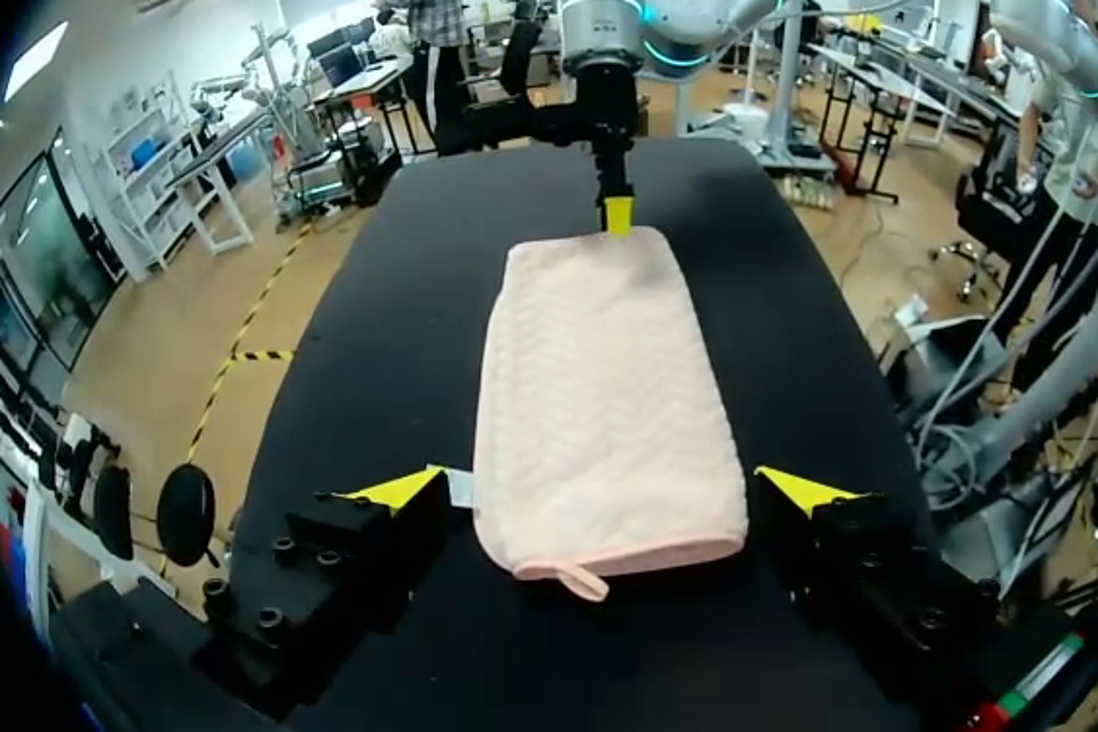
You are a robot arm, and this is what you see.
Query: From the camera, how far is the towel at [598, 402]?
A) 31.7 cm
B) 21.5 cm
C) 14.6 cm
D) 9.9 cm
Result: A
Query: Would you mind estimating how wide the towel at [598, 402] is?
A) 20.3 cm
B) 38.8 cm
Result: A
